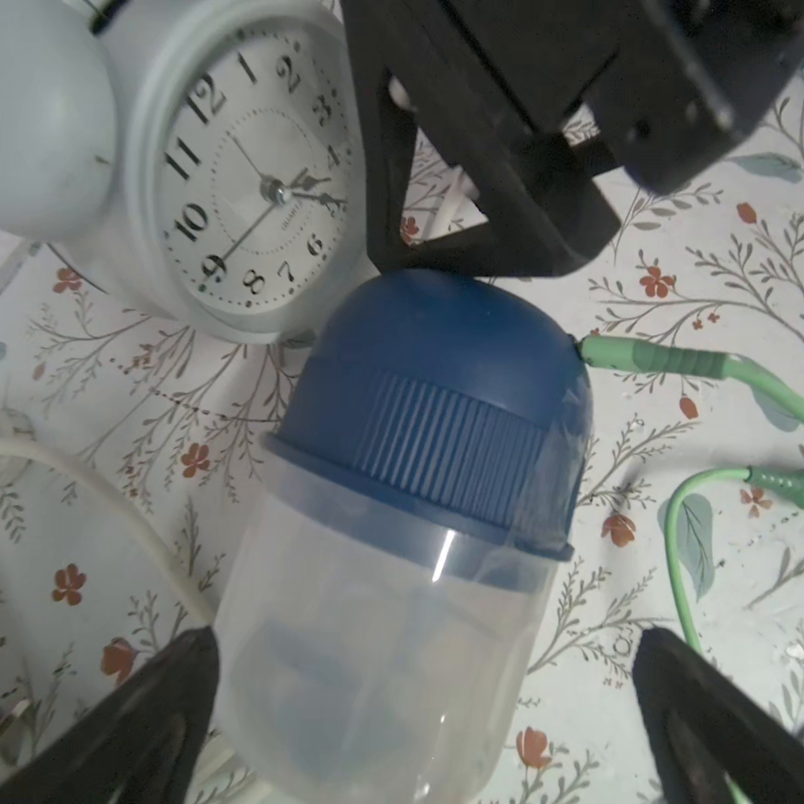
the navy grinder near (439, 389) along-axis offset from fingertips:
1 inch
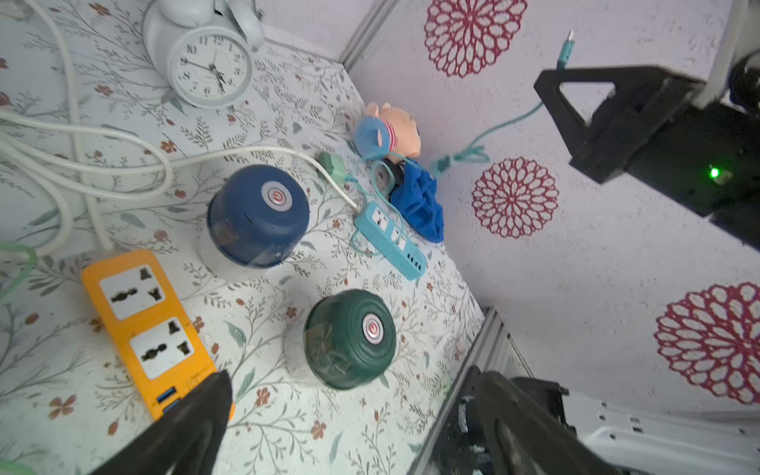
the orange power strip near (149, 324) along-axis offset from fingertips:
4 inches
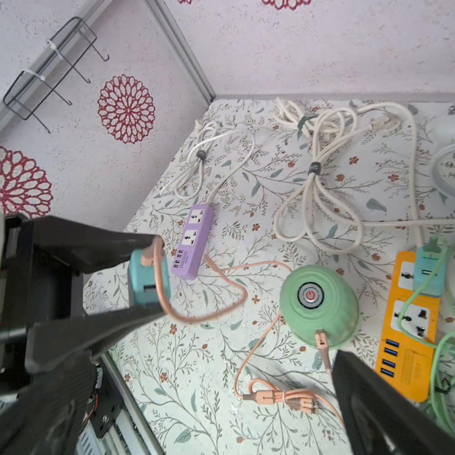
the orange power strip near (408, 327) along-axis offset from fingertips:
6 inches
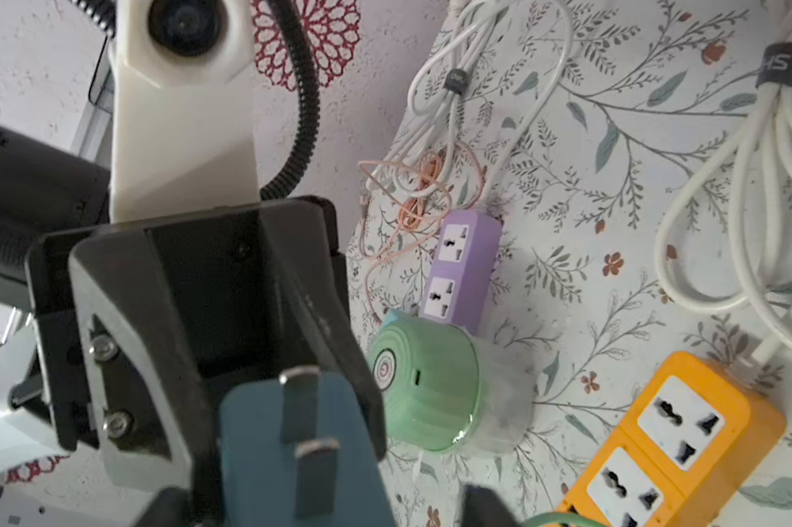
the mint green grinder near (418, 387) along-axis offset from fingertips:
8 inches
